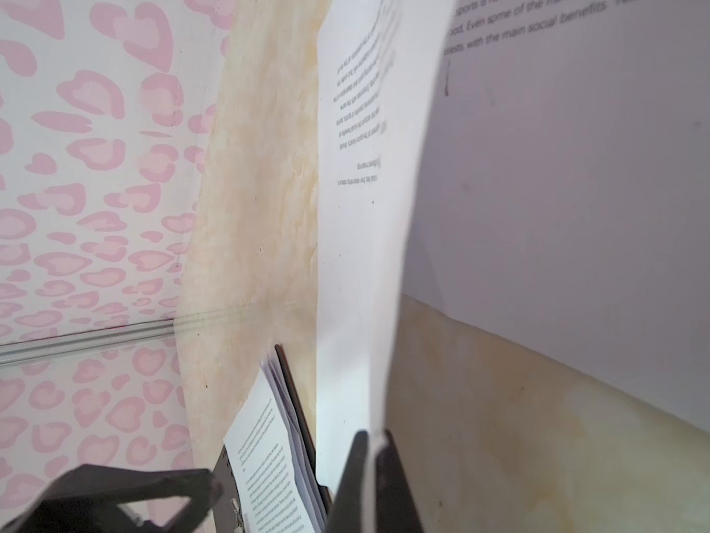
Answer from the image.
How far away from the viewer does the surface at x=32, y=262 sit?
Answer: Roughly 60.8 cm
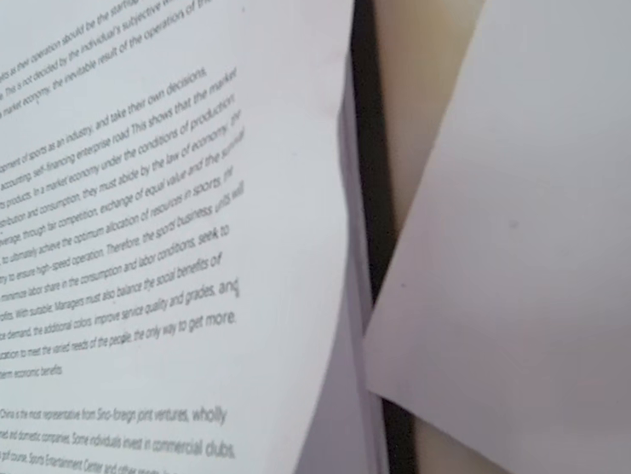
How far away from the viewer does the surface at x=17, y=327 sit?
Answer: Roughly 18.8 cm
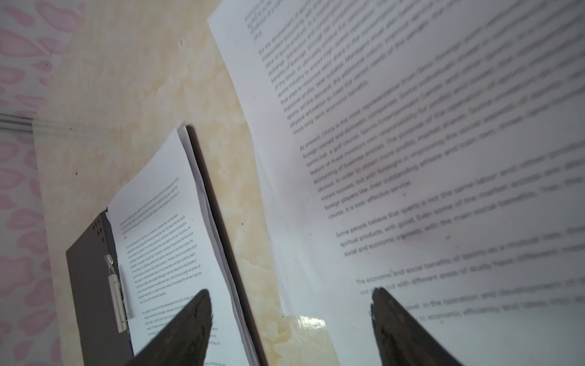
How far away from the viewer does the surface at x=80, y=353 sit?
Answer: Roughly 41.9 cm
